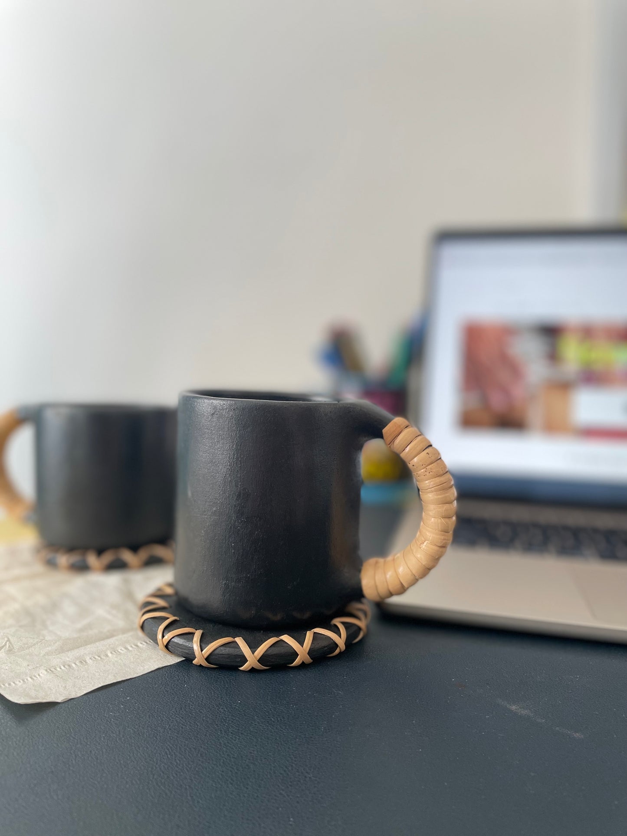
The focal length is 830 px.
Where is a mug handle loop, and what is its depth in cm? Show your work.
Pixel: (431, 522)
Opposite edges: (399, 594), (428, 440)
Apparent size = √((428 − 399)² + (594 − 440)²) = 157 px
True size ≈ 7.0 cm
Depth = focal length × true size / apparent size = 830 × 7.0 / 157 = 37.0 cm
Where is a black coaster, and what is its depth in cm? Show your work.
Pixel: (245, 640)
Opposite edges: (139, 628), (359, 640)
Apparent size = √((359 − 139)² + (640 − 628)²) = 220 px
True size ≈ 9.7 cm
Depth = focal length × true size / apparent size = 830 × 9.7 / 220 = 36.6 cm
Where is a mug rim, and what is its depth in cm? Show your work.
Pixel: (257, 395)
Opposite edges: (181, 394), (344, 399)
Apparent size = √((344 − 181)² + (399 − 394)²) = 163 px
True size ≈ 8.3 cm
Depth = focal length × true size / apparent size = 830 × 8.3 / 163 = 42.3 cm
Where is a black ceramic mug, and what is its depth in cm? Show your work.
Pixel: (280, 506)
Opposite edges: (225, 622), (333, 401)
Apparent size = √((333 − 225)² + (622 − 401)²) = 246 px
True size ≈ 10.9 cm
Depth = focal length × true size / apparent size = 830 × 10.9 / 246 = 36.8 cm
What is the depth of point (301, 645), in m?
0.362
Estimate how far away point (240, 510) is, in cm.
36.3
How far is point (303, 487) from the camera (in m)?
0.364
